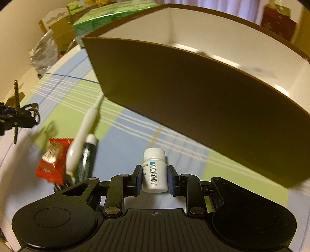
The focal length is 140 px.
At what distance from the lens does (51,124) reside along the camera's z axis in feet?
0.722

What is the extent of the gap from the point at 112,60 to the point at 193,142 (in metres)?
0.143

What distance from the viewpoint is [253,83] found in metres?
0.079

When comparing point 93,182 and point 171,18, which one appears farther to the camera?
point 171,18

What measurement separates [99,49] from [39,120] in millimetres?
148

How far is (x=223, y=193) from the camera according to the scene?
6.8cm

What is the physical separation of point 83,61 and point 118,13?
16.8 centimetres

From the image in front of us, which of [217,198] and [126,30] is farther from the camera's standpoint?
[126,30]

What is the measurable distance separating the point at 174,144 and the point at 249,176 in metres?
0.111

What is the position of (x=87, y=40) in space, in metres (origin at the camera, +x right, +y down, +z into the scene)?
(-0.081, -0.114, 0.134)

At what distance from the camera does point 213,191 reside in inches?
3.16

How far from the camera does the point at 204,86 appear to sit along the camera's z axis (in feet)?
0.359

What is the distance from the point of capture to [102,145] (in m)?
0.193

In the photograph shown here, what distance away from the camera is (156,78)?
13.4 centimetres

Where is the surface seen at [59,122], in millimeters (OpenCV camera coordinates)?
(-171, -21, 221)

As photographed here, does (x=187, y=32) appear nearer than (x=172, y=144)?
No

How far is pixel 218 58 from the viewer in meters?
0.280
